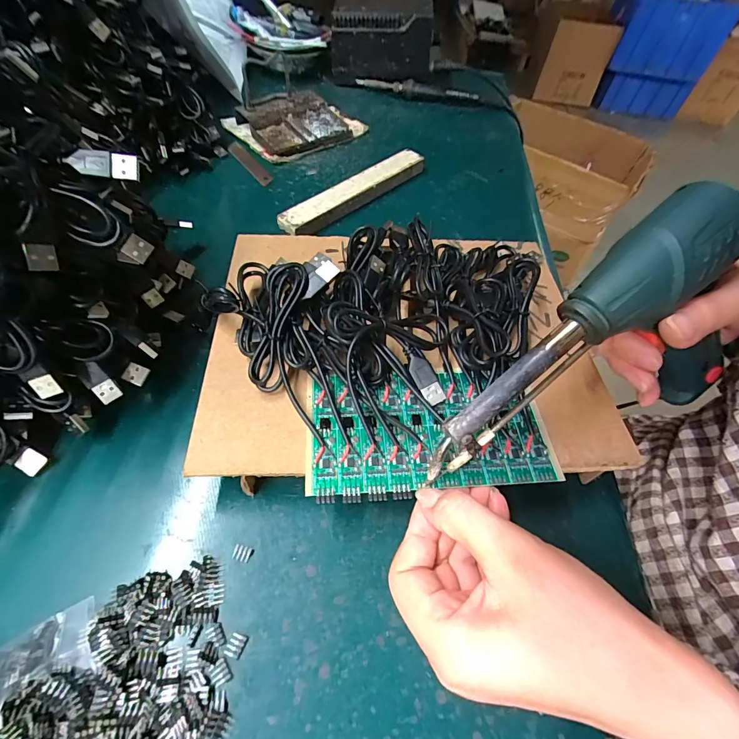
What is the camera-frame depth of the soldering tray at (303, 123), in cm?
48.6
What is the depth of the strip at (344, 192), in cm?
41.2
